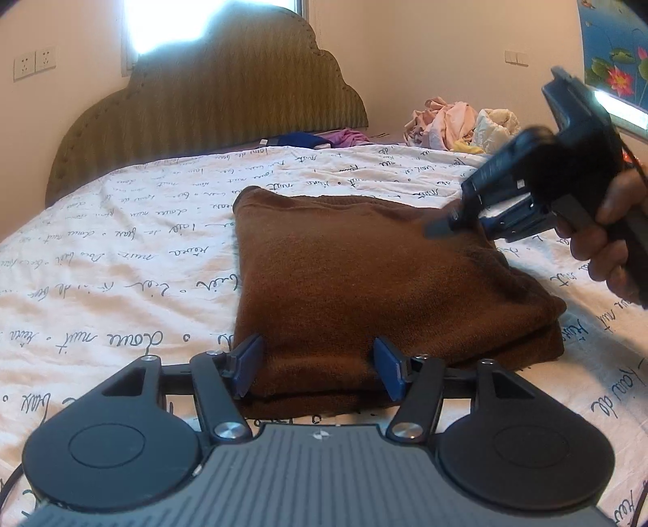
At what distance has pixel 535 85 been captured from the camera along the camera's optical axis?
1.292 m

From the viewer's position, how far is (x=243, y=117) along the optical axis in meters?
1.246

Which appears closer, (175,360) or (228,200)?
(175,360)

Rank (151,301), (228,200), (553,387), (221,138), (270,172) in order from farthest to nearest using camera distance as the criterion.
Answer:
(221,138)
(270,172)
(228,200)
(151,301)
(553,387)

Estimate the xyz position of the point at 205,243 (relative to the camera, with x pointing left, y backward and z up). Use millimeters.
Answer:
(117, -299, 32)

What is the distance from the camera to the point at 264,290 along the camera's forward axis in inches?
6.30

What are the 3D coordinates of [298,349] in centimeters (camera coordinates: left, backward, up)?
(1.0, -14.6, -3.7)

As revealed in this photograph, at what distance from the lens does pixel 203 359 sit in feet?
0.310

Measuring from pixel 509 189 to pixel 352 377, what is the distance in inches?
6.68

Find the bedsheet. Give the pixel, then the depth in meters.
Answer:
(121, 259), 0.256 meters

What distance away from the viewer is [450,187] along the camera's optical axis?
471mm

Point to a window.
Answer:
(165, 22)

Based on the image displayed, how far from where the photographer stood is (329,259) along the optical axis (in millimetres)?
192

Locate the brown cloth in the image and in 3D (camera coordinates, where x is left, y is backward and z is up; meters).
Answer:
(364,283), at (-0.028, -0.174, -0.006)

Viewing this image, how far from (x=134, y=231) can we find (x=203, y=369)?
0.318 meters

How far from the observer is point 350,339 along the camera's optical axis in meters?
0.148

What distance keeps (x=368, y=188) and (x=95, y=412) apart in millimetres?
475

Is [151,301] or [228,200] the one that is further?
[228,200]

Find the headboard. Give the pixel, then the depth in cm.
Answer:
(211, 109), 109.0 cm

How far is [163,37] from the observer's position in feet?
2.594

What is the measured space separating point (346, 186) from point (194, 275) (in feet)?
1.062
